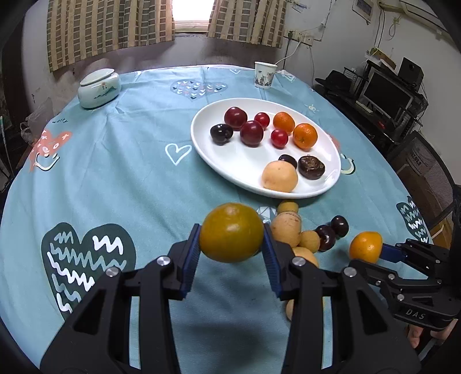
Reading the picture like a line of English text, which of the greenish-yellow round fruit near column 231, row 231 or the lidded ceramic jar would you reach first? The lidded ceramic jar.
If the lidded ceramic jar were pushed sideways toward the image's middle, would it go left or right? Right.
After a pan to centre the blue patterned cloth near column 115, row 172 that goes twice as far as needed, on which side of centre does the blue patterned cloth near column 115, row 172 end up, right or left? Right.
